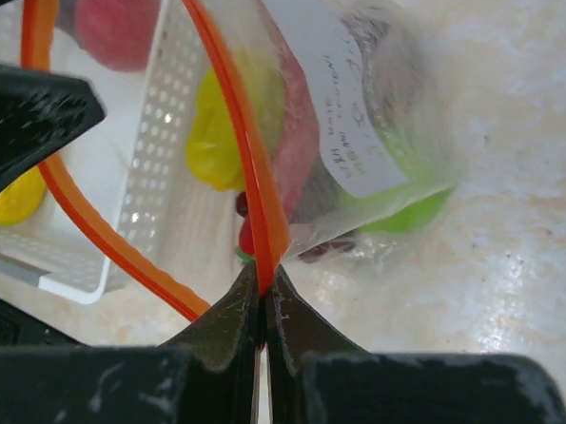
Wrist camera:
Q: From the camera, how far is point 73,151? A rough figure will do. Tell me briefly.
A: 0.43 meters.
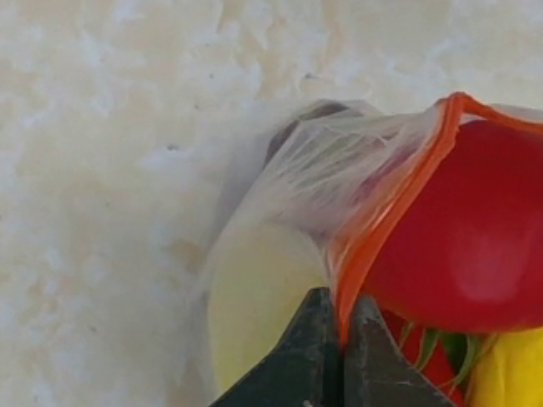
Q: From the camera, how far is point 159,354? A rough figure will do. Tell me briefly.
A: 0.36 meters.
